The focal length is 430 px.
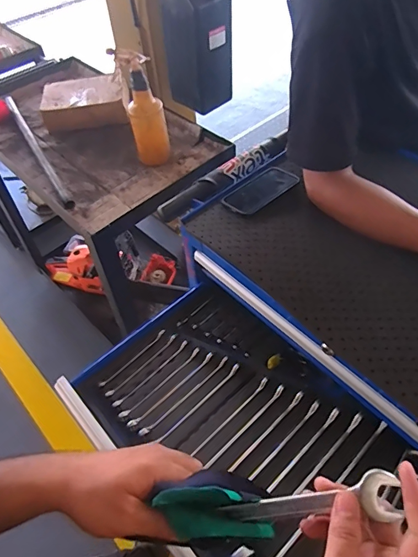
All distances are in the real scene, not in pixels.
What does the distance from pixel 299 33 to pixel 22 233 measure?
175.9 cm

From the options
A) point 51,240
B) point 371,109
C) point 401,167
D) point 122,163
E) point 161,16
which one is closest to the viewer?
point 371,109

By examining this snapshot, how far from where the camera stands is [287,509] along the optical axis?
368 mm

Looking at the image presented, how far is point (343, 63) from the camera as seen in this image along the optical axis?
0.63 m

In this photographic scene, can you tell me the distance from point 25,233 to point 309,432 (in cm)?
176.6

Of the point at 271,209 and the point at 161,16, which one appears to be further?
the point at 161,16

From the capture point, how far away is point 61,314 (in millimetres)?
1957

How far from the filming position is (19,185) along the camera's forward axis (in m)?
2.27

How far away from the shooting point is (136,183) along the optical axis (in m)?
1.09

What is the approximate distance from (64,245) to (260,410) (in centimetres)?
143.7

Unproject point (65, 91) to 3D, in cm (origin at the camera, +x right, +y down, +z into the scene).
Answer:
(-44.0, -57.5, 127.5)

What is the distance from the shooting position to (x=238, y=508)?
0.39m

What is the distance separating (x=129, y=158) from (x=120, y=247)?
487 millimetres

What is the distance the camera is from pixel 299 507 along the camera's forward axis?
0.36 meters

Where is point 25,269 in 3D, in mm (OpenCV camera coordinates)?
(-856, -43, 2003)

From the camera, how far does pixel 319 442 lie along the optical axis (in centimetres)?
67.8

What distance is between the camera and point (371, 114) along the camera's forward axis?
2.326 ft

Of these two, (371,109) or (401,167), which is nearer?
(371,109)

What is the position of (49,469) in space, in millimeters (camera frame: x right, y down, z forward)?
(-141, 169, 394)

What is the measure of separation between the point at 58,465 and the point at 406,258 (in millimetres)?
577

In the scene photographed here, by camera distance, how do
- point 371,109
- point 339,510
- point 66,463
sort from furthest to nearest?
1. point 371,109
2. point 66,463
3. point 339,510

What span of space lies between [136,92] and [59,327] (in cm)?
129.4
